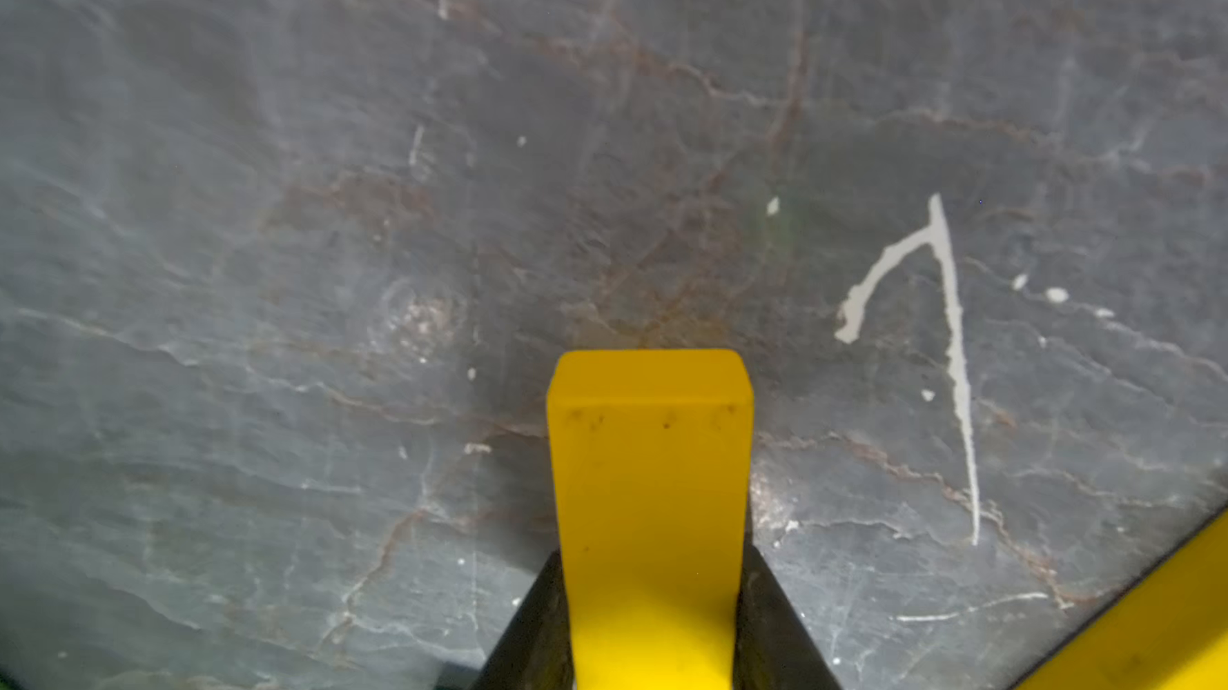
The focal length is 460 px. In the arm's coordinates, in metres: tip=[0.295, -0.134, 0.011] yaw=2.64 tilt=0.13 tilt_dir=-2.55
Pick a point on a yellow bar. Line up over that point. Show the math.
Yellow bar: at (648, 467)
Going straight down, the gripper lands at: (653, 580)
Offset right in the picture ≈ -0.002 m
Offset up in the picture ≈ 0.039 m
Picture right, in the arm's axes = (cos(yaw), sin(yaw)) = (cos(2.64), sin(2.64)) = (-0.877, 0.481)
Picture up, in the arm's axes = (-sin(yaw), cos(yaw)) = (-0.481, -0.877)
Move = offset right × picture right + offset up × picture up = -0.002 × (-0.877, 0.481) + 0.039 × (-0.481, -0.877) = (-0.017, -0.035) m
Target = tip + move = (0.295, -0.134) + (-0.017, -0.035) = (0.278, -0.169) m
Length of the move = √((-0.017)² + (-0.035)²) = 0.039 m
Lined up before moving (within 0.02 m)? 0.039 ≥ 0.02, so no
